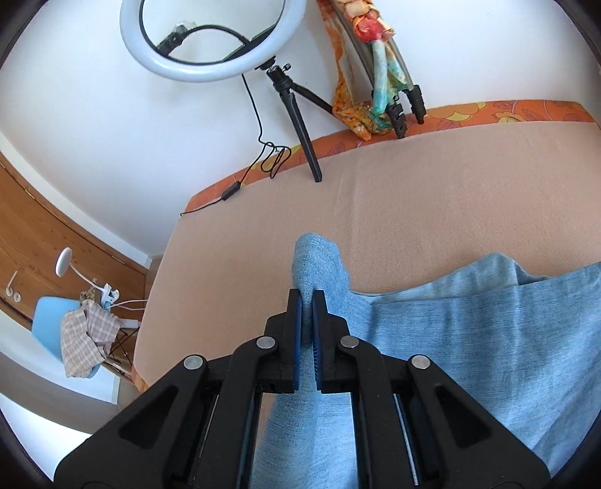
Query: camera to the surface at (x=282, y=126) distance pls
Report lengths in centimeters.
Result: Somewhere near 45.6 cm.
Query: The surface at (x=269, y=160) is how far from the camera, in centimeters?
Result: Roughly 53.6 cm from the viewpoint.
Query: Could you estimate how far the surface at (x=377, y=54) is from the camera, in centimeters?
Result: The camera is 21.4 cm from the surface at (x=377, y=54).
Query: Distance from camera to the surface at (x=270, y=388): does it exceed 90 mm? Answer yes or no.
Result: No
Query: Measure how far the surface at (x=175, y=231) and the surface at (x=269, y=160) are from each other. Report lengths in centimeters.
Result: It's about 40.1 cm.
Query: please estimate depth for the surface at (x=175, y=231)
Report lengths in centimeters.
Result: Its depth is about 67.9 cm.
